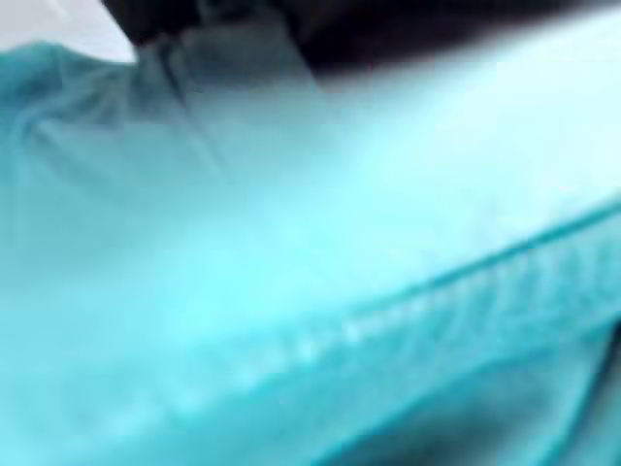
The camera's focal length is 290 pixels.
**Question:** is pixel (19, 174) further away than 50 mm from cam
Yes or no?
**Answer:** yes

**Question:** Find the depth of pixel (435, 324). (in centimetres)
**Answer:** 14.6 cm

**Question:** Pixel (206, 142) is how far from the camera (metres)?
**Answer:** 0.128 m

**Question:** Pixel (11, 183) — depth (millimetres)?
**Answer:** 118 mm

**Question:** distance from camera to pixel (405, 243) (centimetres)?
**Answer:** 14.6 cm

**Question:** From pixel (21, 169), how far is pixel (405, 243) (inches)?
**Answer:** 6.7 in

